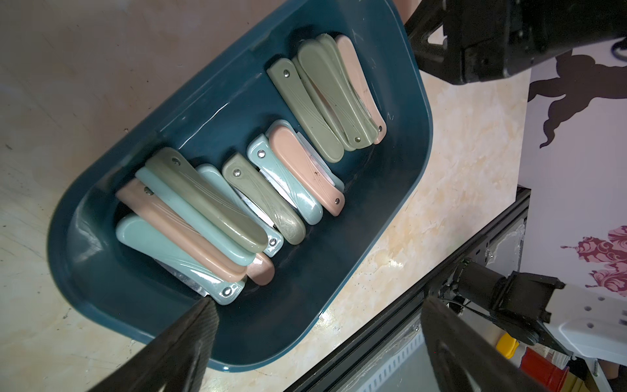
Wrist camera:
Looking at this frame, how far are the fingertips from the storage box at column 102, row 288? About 11.1 centimeters.
